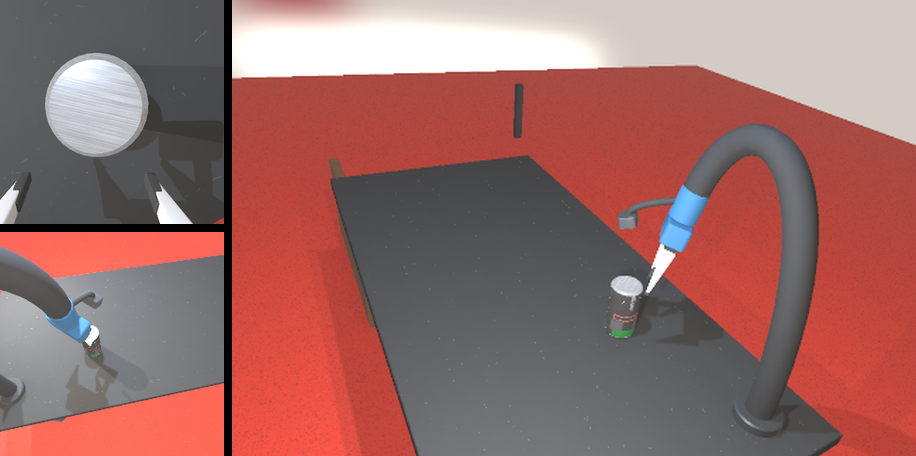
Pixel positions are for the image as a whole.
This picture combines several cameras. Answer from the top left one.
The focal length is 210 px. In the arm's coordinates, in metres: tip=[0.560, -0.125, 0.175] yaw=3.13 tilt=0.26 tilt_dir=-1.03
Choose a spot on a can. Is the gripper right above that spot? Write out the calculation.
Can: pixel (96, 105)
Where the gripper would land: (102, 127)
Gap right in the image ≈ 0.004 m
Gap up in the image ≈ 0.044 m
Image right, in the arm's axes = (cos(yaw), sin(yaw)) = (cos(3.13), sin(3.13)) = (-1.000, 0.012)
Image up, in the arm's axes = (-sin(yaw), cos(yaw)) = (-0.012, -1.000)
Move = gap right × image right + gap up × image up = 0.004 × (-1.000, 0.012) + 0.044 × (-0.012, -1.000) = (-0.005, -0.044) m
New position = tip + move = (0.560, -0.125) + (-0.005, -0.044) = (0.555, -0.169) m
Distance to move = √((-0.005)² + (-0.044)²) = 0.044 m
Lined up (within 0.02 m)? 0.044 ≥ 0.02, so no
